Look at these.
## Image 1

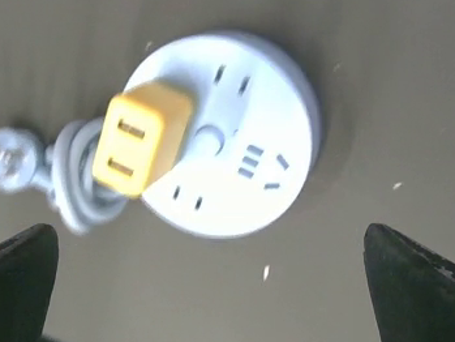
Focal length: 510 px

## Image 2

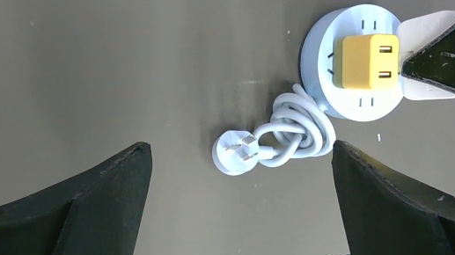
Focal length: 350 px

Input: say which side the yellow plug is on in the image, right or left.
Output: right
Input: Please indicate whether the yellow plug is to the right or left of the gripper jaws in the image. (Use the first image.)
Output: left
